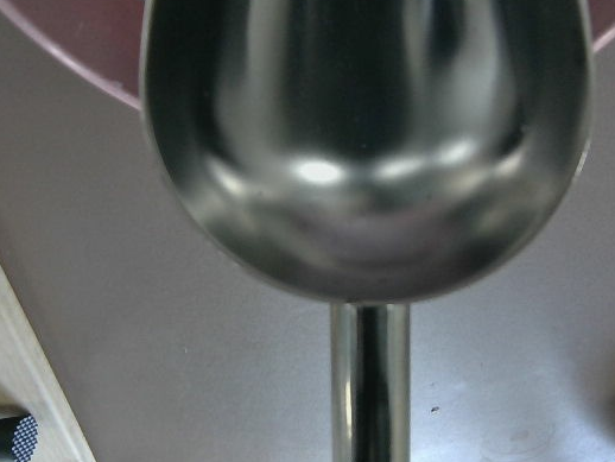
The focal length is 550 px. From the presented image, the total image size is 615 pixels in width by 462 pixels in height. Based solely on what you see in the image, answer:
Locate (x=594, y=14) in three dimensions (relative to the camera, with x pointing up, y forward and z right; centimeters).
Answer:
(5.8, 14.6, 7.7)

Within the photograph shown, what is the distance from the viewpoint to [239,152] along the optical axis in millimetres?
122

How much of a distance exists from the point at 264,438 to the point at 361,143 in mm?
369

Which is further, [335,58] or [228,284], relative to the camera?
[228,284]

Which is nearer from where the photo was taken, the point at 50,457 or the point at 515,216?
the point at 515,216

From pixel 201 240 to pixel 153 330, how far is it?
3.30 inches

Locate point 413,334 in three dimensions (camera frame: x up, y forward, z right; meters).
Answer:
(-0.069, 0.363, 0.070)

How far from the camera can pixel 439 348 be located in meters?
0.372

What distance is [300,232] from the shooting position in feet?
0.398

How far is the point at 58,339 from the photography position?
357 mm

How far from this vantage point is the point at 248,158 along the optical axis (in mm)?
122

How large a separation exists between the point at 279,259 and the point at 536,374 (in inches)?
13.19

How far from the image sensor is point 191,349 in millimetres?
367

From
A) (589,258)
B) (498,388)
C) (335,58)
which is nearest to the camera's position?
(335,58)

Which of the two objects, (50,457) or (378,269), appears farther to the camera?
(50,457)

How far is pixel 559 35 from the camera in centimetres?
12.4

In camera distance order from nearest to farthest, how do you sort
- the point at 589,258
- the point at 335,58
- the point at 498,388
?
the point at 335,58, the point at 589,258, the point at 498,388

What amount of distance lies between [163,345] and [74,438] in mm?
118

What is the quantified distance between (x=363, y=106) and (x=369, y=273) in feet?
0.121

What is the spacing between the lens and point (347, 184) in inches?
4.76

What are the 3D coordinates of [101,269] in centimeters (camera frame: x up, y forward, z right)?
(-2.2, 31.9, -11.9)

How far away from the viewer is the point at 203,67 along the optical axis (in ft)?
0.399

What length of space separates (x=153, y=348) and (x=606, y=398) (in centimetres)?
33.7
